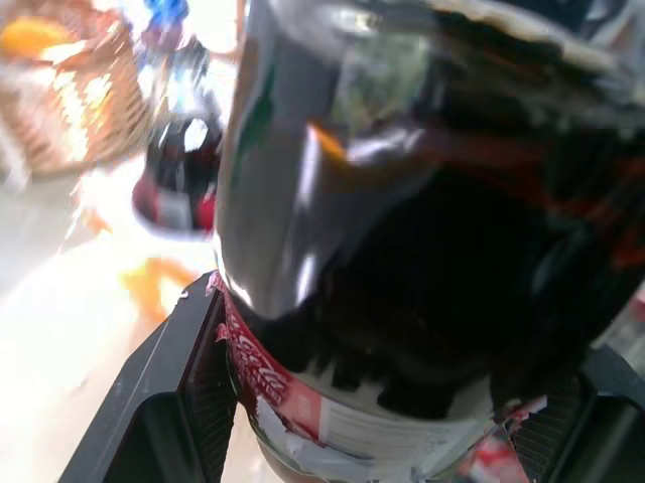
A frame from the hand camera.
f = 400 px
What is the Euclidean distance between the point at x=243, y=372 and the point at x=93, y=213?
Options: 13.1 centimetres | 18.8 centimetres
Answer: 18.8 centimetres
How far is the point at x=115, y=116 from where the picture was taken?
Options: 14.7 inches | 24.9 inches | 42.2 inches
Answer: 14.7 inches
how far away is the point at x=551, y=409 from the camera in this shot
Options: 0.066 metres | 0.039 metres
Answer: 0.066 metres
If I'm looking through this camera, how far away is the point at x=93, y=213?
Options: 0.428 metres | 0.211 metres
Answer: 0.211 metres
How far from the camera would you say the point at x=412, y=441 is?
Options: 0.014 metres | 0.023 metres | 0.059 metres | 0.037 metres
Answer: 0.059 metres
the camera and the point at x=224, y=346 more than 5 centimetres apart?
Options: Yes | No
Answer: Yes
